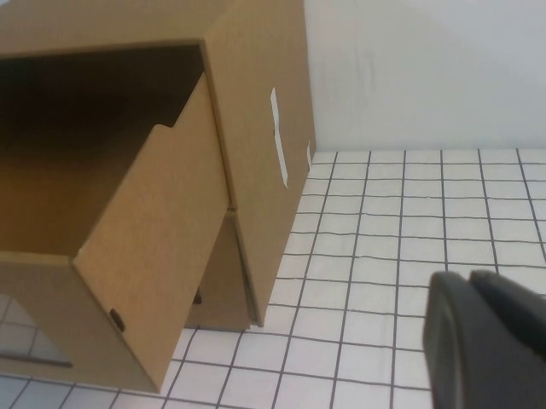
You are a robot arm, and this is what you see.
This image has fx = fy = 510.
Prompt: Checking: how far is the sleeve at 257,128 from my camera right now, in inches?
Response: 18.3

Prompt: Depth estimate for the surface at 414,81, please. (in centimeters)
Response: 67.2

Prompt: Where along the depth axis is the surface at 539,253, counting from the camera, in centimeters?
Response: 53.0

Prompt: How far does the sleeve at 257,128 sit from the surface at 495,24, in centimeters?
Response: 34.5

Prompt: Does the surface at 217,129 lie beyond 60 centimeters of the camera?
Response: no

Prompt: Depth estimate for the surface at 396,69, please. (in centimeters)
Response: 66.8

